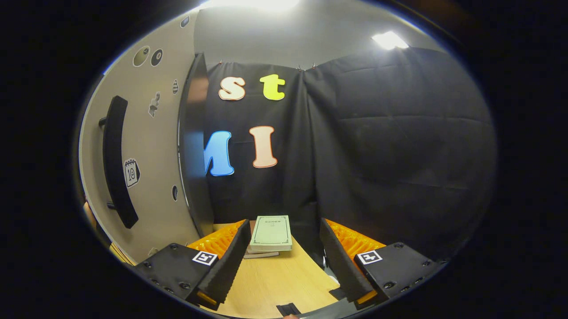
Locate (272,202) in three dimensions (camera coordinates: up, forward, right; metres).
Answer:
(-0.298, 0.880, -0.078)

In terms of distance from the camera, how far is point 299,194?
896mm

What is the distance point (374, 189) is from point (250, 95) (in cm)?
98.6

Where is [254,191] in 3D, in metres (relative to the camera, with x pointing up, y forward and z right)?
(-0.202, 0.839, -0.190)

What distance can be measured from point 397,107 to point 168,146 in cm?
89.7

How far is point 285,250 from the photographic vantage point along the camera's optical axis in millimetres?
509

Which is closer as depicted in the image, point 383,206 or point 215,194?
point 383,206

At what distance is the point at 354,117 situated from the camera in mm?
659

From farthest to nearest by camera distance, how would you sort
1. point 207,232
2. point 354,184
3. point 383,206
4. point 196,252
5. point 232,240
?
point 354,184 → point 383,206 → point 207,232 → point 232,240 → point 196,252

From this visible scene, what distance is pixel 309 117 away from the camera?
33.84 inches

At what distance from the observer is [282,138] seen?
35.07 inches

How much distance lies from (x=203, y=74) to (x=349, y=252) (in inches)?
27.84

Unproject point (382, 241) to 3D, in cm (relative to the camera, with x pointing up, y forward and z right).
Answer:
(-49.6, 51.8, 54.2)

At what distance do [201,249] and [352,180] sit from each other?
764mm

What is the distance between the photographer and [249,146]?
0.828 metres

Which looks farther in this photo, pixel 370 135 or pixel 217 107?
pixel 217 107

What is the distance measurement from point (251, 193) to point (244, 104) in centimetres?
64.5

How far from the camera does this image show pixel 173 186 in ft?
0.892

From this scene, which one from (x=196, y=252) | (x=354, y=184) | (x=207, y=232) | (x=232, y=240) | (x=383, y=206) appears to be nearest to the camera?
(x=196, y=252)

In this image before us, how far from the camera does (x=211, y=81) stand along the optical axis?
0.710 meters

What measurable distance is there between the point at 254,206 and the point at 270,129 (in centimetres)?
57.3

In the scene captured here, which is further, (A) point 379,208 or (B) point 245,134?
(B) point 245,134

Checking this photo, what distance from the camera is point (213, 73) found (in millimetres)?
710
